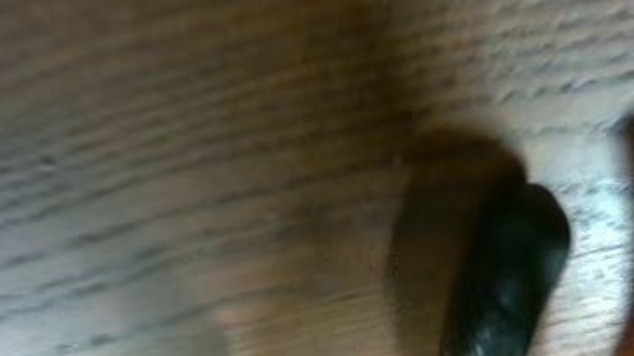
From where the camera sits, does the spot at pixel (195, 322) lie nearer than the spot at pixel (336, 21)? no
How far does the spot at pixel (94, 178) lie from the point of view of this shot? Use metres. Roughly is fine. 0.09 metres
How much distance separates the camera from the spot at pixel (162, 273)? Use metres. Roughly is fine. 0.10 metres
